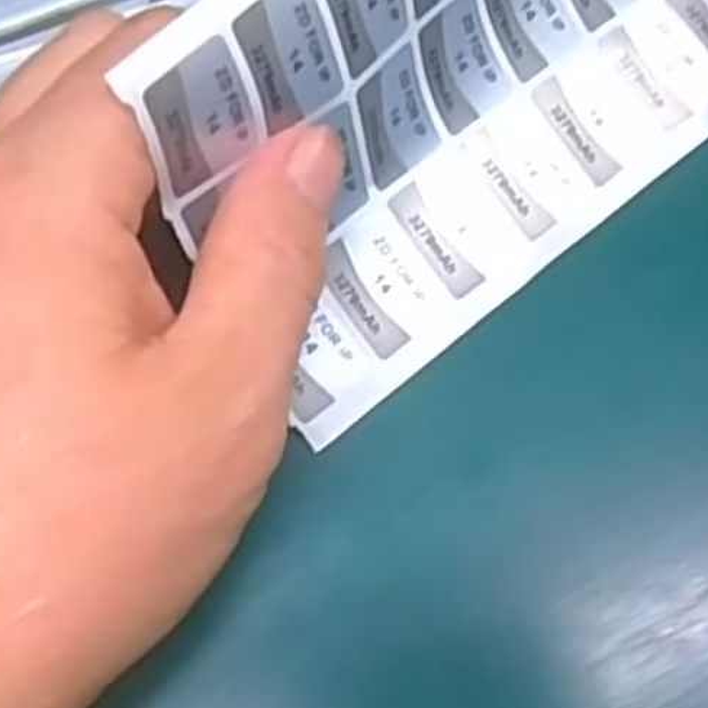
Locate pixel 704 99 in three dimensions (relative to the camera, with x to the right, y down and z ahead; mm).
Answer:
(75, -55, 240)

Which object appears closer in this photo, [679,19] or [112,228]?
[112,228]

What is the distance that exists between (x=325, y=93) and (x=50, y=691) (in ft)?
0.36

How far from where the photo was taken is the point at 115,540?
156 mm

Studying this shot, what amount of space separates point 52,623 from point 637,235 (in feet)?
0.48

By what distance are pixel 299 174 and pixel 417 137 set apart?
0.04 meters

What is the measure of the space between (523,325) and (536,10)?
2.59 inches

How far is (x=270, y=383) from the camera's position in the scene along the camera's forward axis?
0.17 metres

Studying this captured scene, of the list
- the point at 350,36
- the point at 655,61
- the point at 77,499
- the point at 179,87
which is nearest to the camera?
the point at 77,499

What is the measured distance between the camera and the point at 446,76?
0.729 ft

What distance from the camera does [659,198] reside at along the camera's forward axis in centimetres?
23.8

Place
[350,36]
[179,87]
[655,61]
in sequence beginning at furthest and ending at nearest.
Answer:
[655,61] > [350,36] > [179,87]

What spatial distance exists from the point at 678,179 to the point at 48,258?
14.1cm

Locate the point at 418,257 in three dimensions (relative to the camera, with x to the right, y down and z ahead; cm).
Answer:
(1.3, -1.9, 22.4)

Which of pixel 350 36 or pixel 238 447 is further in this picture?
pixel 350 36

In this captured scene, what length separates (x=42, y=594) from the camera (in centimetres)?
15.1

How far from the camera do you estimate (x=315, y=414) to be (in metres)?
0.22

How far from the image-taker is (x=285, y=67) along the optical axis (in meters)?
0.19

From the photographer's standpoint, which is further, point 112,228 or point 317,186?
point 317,186

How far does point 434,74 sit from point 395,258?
0.04 m

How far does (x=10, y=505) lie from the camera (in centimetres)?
15.0

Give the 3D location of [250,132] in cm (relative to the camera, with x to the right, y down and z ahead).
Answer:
(-1.8, -3.8, 19.0)

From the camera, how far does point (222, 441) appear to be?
164 millimetres
